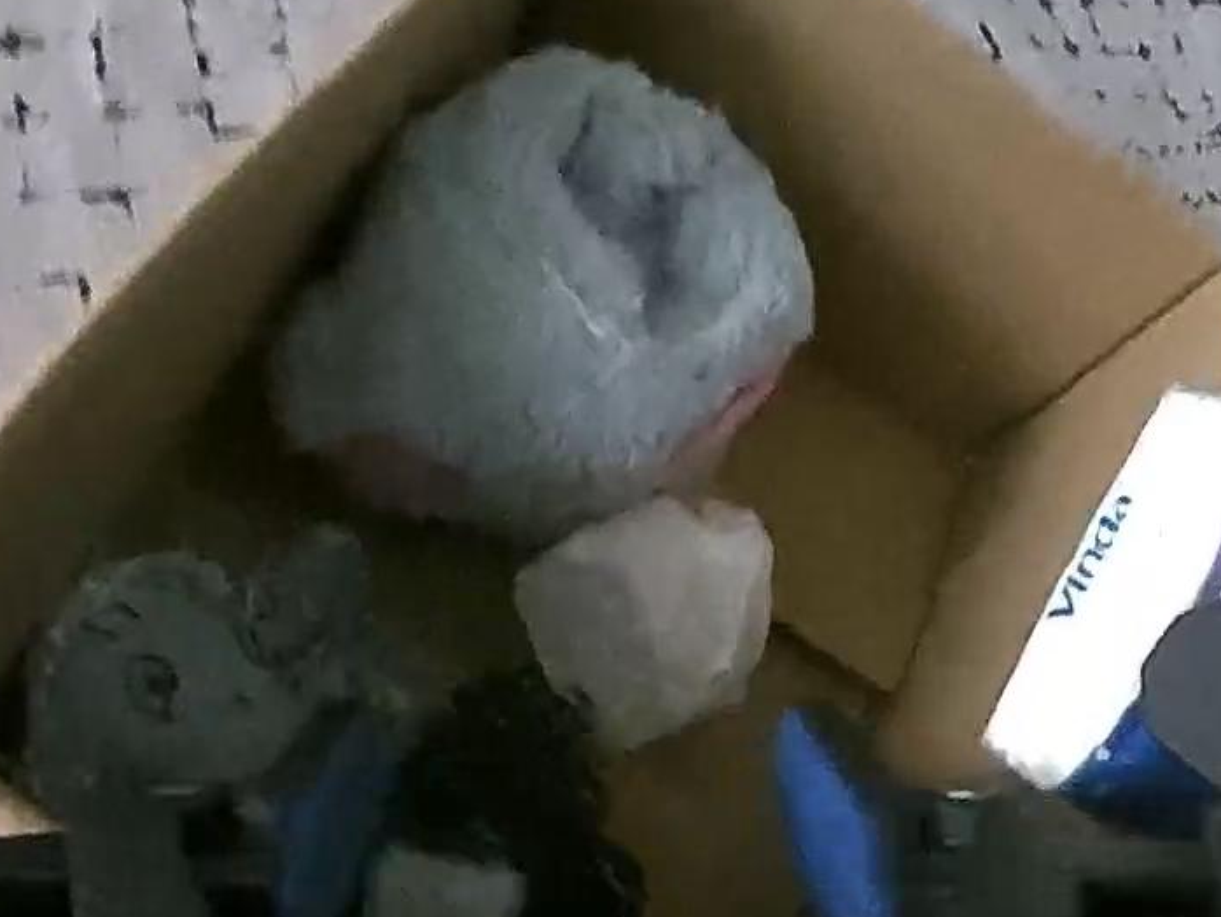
Find the fluffy blue plush and give the pixel.
column 544, row 284
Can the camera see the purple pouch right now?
no
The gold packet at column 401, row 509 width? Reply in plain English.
I don't see the gold packet anywhere in the frame.
